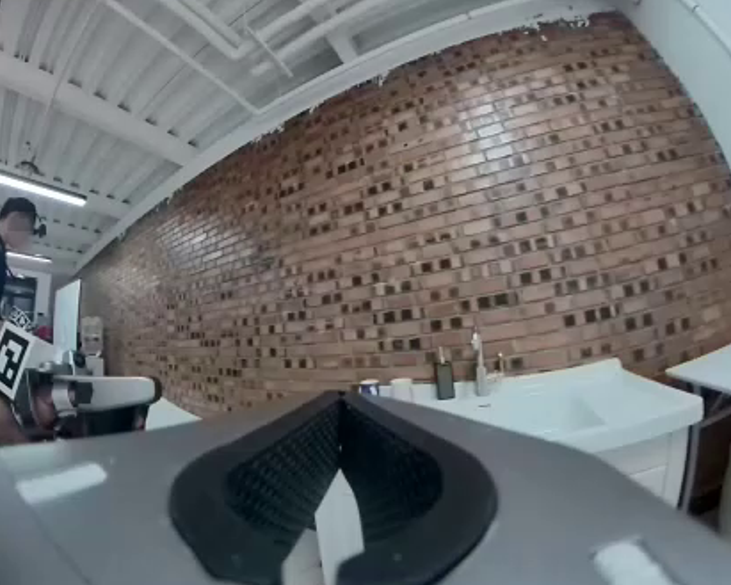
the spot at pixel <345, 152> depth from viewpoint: 1.31 m.
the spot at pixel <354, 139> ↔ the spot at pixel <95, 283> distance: 3.77 m.
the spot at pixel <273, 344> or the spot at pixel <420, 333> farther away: The spot at pixel <273, 344>.
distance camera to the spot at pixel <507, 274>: 1.00 m.
